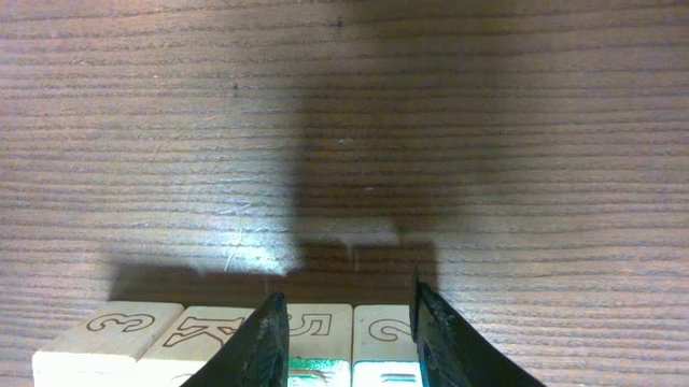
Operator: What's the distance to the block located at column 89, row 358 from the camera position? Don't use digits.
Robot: ten centimetres
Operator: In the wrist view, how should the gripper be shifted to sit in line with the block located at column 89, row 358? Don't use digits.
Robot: seven centimetres to the left; one centimetre down
